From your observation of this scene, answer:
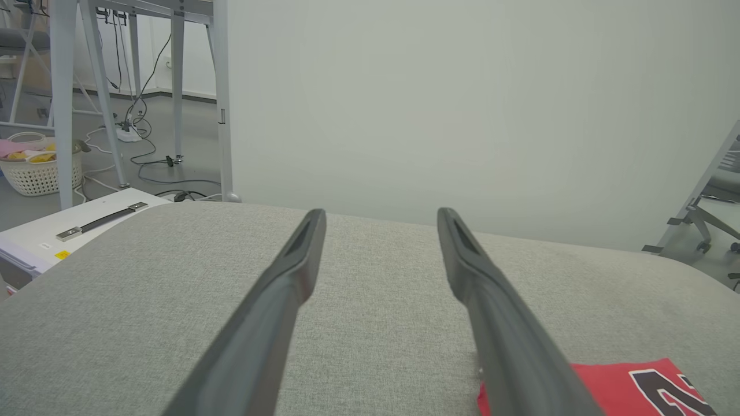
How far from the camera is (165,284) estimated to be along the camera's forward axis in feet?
0.944

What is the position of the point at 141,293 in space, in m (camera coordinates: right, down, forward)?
(-0.229, 0.097, 0.274)

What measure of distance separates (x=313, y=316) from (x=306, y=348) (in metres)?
0.035

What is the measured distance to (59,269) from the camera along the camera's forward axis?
297mm

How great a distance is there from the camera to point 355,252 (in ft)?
1.244

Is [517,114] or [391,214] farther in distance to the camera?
[391,214]

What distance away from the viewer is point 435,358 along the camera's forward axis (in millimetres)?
254

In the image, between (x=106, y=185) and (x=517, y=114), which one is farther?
(x=106, y=185)

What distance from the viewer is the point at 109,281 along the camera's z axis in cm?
28.5

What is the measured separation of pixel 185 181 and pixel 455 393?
4.729 ft

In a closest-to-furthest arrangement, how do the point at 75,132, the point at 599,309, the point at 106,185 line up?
1. the point at 599,309
2. the point at 106,185
3. the point at 75,132

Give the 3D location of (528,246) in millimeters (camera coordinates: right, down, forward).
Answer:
(278, 85, 488)

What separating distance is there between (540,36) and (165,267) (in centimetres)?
73.8

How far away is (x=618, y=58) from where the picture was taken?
0.559 meters

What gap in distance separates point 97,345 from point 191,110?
2.943 metres

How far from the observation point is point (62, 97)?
753 mm

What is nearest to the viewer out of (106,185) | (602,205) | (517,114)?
(517,114)

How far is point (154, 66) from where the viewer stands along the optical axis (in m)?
2.539

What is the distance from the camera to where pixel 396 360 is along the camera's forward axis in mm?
247

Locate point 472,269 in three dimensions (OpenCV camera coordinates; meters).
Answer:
(0.028, 0.020, 0.077)

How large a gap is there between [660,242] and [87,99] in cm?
349.8

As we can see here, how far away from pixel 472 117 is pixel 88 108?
2759 millimetres

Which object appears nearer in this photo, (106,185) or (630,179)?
(630,179)
